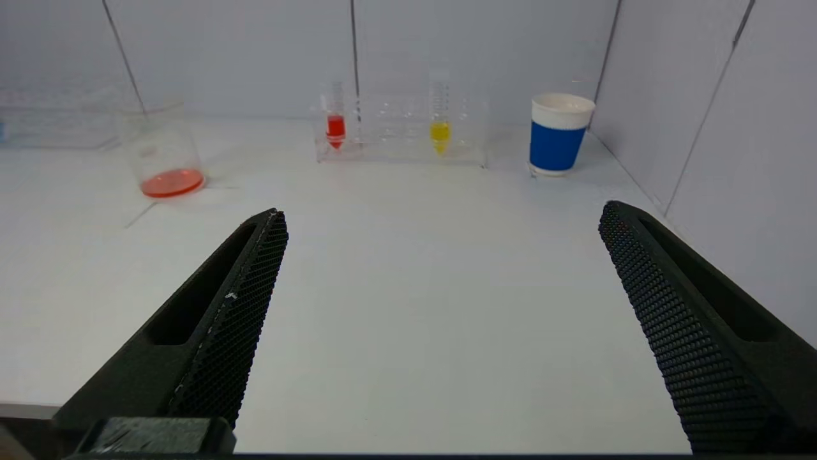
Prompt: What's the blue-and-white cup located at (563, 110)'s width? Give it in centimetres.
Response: About 6.3 centimetres.

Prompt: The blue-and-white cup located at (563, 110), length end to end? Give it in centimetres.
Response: About 11.1 centimetres.

